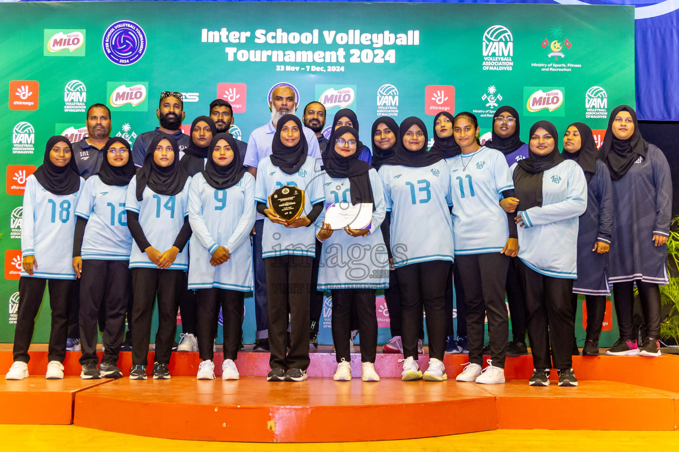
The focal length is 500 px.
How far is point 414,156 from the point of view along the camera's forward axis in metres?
3.83

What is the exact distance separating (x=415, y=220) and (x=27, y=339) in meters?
3.10

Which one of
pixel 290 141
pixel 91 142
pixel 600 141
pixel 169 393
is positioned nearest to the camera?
pixel 169 393

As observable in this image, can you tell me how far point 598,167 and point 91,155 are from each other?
4.32m

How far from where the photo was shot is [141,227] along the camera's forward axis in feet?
12.2

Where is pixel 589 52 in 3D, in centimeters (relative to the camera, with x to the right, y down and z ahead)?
(272, -188, 546)

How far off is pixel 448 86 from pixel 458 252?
95.9 inches

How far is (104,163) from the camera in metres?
3.97

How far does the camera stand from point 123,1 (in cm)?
545

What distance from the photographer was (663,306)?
5.21 m

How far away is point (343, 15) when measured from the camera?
17.9ft

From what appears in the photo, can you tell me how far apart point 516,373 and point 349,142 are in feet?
7.39

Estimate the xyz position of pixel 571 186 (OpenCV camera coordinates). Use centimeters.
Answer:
(168, -29, 364)

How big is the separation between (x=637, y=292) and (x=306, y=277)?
3.78 meters

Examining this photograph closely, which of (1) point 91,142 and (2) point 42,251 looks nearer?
(2) point 42,251

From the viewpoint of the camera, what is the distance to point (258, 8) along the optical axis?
5.45 m

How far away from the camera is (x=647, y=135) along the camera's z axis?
572 cm

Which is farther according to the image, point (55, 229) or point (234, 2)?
point (234, 2)

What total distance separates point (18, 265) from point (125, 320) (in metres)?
2.27

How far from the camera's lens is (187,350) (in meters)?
4.07

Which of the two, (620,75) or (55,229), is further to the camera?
(620,75)

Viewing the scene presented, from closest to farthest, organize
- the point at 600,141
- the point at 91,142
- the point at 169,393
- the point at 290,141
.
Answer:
the point at 169,393 → the point at 290,141 → the point at 91,142 → the point at 600,141

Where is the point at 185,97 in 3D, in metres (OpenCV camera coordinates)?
(-1.66, -1.38, 5.42)
